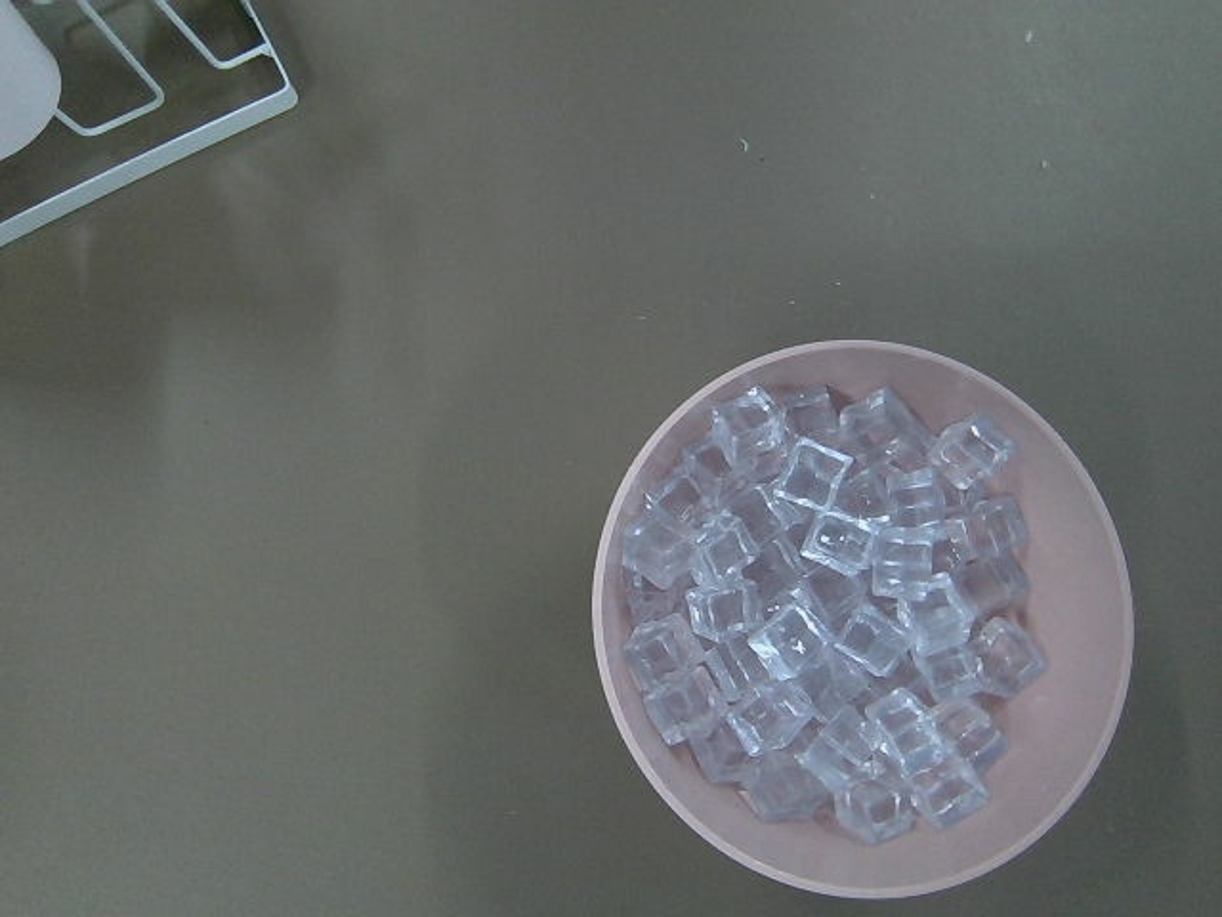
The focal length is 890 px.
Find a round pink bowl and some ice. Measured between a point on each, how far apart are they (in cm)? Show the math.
Round pink bowl: at (1058, 725), depth: about 34.1 cm
Ice: at (974, 447), depth: about 35.6 cm
Gap across the image: about 11.0 cm
Depth gap = 35.6 - 34.1 = 1.5 cm
Distance = sqrt(gap across the image^2 + depth gap^2) = sqrt(11.0^2 + 1.5^2) = 11.1 cm
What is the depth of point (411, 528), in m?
0.41
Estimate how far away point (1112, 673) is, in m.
0.33
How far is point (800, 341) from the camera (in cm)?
43.6
